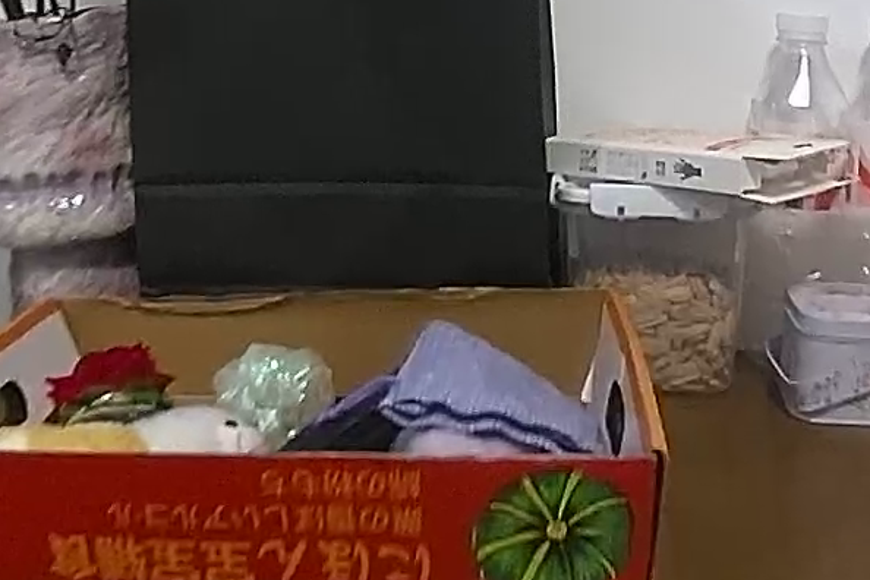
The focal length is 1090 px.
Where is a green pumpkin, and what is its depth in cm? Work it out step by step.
Location: (552, 538)
Edges: (472, 539), (630, 539)
Span in the image = 630 - 472 = 158 px
Physical span ≈ 5.8 cm
Distance from the camera = focal length · physical span / span in the image = 1090 · 5.8 / 158 = 40.0 cm
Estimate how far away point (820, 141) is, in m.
0.579
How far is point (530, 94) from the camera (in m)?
0.556
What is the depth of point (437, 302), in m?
0.589
